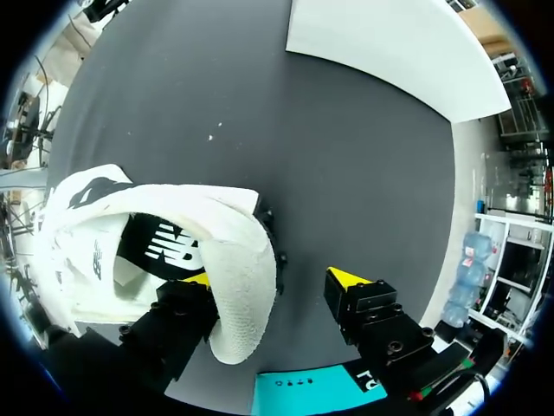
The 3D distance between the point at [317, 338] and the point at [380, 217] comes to one hundred sixty-four millimetres.
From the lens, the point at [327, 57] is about one hundred fifty-one millimetres away.
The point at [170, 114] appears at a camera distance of one hundred forty-two millimetres.
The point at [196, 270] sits one hundred fifteen millimetres from the camera.
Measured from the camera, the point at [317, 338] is one hundred seventy-eight millimetres away.
